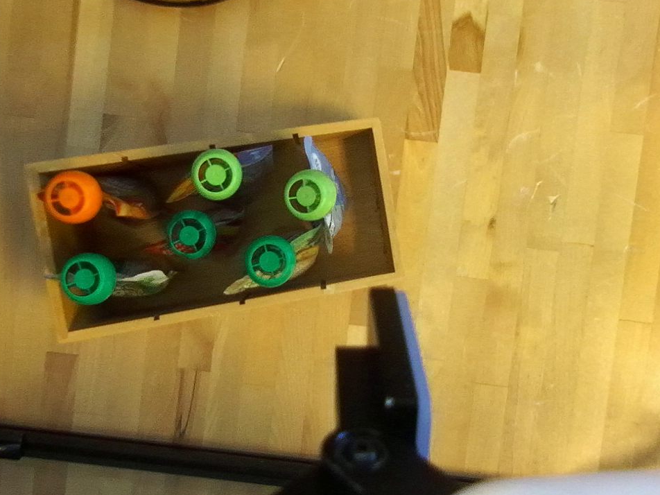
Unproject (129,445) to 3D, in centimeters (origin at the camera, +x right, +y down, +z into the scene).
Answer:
(-17.0, 16.8, 61.0)

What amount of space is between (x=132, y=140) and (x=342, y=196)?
0.613ft

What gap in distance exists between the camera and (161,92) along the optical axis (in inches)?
24.07

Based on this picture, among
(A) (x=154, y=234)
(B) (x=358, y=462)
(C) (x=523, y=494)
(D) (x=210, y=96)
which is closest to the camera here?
(C) (x=523, y=494)

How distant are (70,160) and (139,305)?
0.380ft

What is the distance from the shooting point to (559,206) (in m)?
0.62

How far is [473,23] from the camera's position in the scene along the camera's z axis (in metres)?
0.61

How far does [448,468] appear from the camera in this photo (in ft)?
2.05

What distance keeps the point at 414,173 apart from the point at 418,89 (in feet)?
0.23

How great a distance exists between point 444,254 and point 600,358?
0.16 meters

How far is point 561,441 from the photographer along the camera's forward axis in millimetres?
625

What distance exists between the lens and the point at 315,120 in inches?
24.18

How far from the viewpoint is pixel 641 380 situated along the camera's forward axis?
62.4cm

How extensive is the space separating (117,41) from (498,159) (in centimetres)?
33.5

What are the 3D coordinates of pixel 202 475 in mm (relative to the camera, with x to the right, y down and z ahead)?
(-107, 192, 606)

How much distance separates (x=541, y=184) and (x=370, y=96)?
0.16 m

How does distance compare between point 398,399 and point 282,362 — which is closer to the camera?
point 398,399

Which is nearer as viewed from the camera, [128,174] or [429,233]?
[128,174]

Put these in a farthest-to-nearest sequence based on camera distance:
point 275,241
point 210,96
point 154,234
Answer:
point 210,96 → point 154,234 → point 275,241

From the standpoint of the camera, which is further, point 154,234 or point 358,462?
point 154,234

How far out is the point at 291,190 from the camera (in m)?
0.46

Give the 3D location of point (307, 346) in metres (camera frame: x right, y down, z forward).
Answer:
(-0.019, 0.084, 0.620)

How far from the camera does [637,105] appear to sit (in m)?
0.62
